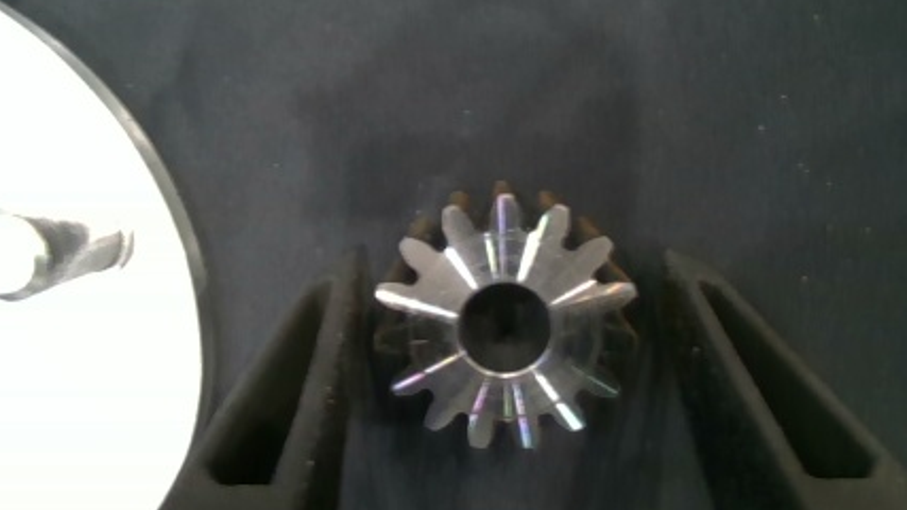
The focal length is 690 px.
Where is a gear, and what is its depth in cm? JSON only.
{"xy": [485, 379], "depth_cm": 11.4}
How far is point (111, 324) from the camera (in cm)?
13.1
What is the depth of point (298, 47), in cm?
12.3
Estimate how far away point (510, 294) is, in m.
0.119
